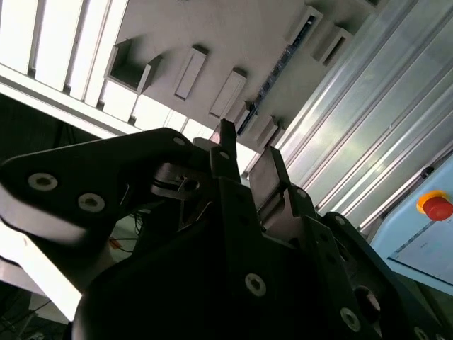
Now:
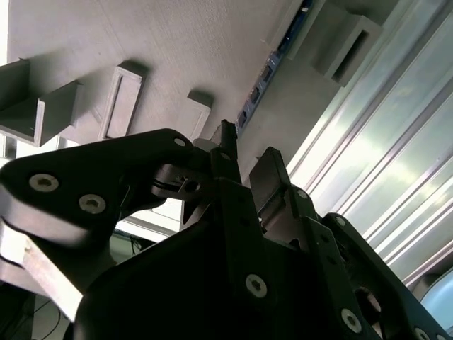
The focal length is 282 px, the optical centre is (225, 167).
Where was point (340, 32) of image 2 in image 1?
[330, 36]
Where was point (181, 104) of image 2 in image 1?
[226, 76]
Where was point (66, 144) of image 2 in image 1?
[141, 100]
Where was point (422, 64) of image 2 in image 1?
[379, 60]
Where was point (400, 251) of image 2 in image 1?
[364, 194]
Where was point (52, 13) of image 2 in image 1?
[154, 12]
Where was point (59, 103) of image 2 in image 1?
[153, 68]
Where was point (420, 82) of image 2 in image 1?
[378, 71]
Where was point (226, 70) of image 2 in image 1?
[258, 55]
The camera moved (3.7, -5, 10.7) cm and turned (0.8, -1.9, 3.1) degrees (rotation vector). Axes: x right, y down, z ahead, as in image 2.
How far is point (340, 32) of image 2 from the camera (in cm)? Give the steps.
Match in image 1: (330, 36)
Lens distortion: small
Corrected for the turn = (330, 36) rotated by (-0.8, 1.9, -3.1) degrees = (333, 33)
Shift in x = 333 - 340 = -7 px, too small to triangulate
Depth by eye ≈ 16.1 cm
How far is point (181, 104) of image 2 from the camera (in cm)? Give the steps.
Match in image 1: (226, 76)
Lens distortion: small
Corrected for the turn = (226, 76) rotated by (-0.8, 1.9, -3.1) degrees = (231, 80)
Shift in x = 231 - 181 = 50 px
Pixels from centre = 231 - 225 = 6 px
Depth = (focal length × move right - pixels from centre × move ahead) / shift = (282 × 3.7 - 6 × 10.7) / 50 = (1043.4 - 64.2) / 50 = 979.2 / 50 = 19.6 cm
